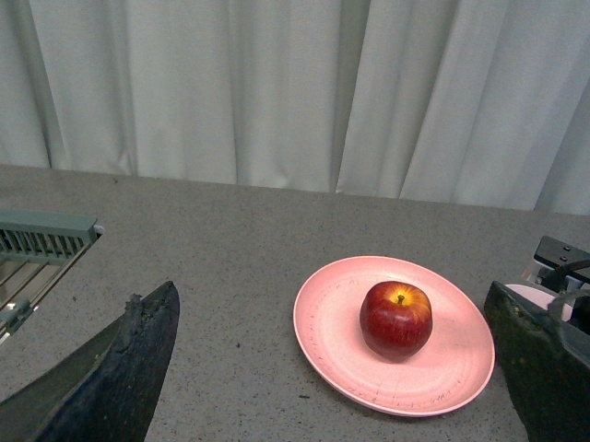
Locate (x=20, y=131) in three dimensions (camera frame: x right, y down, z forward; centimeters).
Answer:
(-54.6, -19.1, 72.7)

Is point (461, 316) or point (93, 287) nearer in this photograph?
point (461, 316)

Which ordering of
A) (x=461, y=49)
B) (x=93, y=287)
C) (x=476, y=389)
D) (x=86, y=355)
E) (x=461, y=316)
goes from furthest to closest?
(x=461, y=49) > (x=93, y=287) > (x=461, y=316) > (x=476, y=389) > (x=86, y=355)

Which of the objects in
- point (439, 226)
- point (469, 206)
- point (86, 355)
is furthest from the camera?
point (469, 206)

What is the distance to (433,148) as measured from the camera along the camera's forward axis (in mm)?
662

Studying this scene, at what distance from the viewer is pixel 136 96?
668 millimetres

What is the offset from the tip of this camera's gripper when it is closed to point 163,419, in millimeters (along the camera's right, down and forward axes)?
(-134, 164, 243)

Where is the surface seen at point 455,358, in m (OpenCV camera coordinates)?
(0.183, 0.150, 0.414)

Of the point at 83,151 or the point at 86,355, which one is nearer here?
the point at 86,355

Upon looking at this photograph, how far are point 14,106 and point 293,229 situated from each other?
0.589 m

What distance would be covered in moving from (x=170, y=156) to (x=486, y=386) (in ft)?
2.127

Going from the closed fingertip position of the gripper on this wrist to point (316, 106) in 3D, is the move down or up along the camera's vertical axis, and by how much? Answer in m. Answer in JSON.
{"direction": "up", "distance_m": 0.230}

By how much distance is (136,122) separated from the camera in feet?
2.291

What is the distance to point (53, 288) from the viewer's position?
483 millimetres

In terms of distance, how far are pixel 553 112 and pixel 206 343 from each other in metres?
0.664

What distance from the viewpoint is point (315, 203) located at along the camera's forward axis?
0.711 meters

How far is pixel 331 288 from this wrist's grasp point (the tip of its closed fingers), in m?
0.396

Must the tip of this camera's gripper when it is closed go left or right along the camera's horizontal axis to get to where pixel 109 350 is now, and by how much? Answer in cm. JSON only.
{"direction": "left", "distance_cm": 4.6}

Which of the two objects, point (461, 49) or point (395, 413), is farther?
point (461, 49)

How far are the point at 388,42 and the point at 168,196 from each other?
470mm

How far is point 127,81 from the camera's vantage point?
0.659 meters

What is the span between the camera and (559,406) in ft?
0.245

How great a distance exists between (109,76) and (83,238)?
30.0 cm

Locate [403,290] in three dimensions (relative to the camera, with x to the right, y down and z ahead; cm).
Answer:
(11.9, 7.0, 40.2)

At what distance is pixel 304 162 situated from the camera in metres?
0.711

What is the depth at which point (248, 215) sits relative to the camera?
659 millimetres

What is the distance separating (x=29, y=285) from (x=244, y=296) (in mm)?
341
